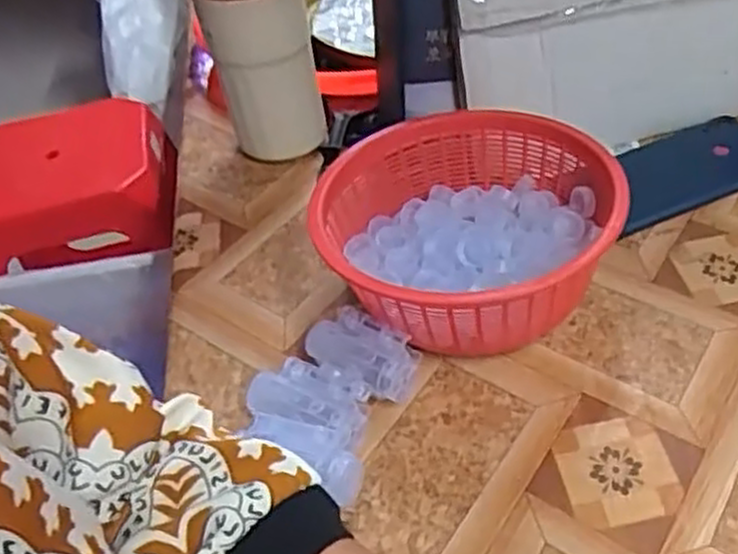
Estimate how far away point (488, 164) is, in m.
0.450
